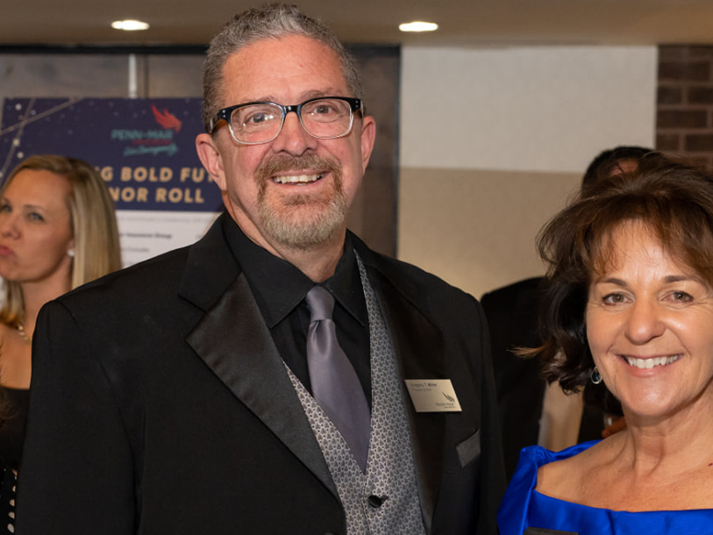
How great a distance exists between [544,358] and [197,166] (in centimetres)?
385

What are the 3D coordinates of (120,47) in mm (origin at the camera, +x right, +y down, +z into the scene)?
(-1221, -1137, 5952)

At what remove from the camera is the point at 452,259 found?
6155 mm

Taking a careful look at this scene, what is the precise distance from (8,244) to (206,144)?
1.67m

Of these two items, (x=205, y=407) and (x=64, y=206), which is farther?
(x=64, y=206)

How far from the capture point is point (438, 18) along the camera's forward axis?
16.7 feet

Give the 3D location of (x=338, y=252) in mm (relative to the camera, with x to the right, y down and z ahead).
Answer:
(-29, -25, 1873)

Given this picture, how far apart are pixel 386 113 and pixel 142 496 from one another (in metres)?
4.58

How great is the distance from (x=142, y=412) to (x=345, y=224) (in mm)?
409

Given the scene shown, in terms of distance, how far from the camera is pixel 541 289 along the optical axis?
6.62 feet

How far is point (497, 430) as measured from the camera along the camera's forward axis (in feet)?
6.86

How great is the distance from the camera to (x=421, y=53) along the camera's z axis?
604 centimetres

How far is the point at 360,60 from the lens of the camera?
6013 mm

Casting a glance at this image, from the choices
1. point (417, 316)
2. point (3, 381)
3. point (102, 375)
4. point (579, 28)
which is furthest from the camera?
point (579, 28)

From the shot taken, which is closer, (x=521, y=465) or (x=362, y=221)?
(x=521, y=465)

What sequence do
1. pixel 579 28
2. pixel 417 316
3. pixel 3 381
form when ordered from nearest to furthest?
pixel 417 316 < pixel 3 381 < pixel 579 28

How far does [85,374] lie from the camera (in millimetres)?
1621

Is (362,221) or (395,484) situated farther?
(362,221)

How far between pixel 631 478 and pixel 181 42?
453 centimetres

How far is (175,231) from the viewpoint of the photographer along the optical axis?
18.6 feet

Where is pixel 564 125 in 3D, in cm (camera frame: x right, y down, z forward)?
(106, -73, 610)

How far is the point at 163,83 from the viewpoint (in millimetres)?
6020

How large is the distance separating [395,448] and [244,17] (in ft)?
2.27
